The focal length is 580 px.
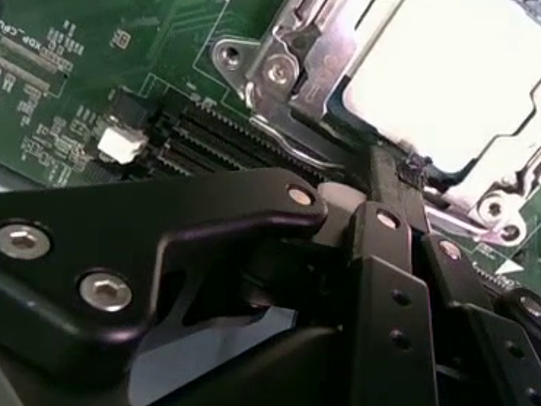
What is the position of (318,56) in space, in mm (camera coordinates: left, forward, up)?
(-12, 141, 36)

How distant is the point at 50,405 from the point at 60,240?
0.067 feet

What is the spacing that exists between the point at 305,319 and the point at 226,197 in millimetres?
28

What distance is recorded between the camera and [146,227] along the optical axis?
3.41 inches

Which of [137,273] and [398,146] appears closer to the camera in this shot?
[137,273]

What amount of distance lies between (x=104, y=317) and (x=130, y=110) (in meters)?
0.08

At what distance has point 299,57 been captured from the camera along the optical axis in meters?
0.14

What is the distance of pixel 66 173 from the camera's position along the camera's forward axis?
173 millimetres

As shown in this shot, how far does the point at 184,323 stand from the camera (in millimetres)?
101

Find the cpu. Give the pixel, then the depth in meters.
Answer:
(452, 64), 0.137 meters

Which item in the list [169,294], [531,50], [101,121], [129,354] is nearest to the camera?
[129,354]

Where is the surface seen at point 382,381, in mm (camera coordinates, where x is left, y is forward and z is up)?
(-14, 72, -23)

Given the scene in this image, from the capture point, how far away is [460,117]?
0.469ft

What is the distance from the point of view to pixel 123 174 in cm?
15.5

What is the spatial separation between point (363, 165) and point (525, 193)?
4.6cm

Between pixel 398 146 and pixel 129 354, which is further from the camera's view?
pixel 398 146

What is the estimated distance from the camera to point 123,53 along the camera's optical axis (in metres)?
0.15

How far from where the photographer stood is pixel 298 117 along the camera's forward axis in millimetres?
153
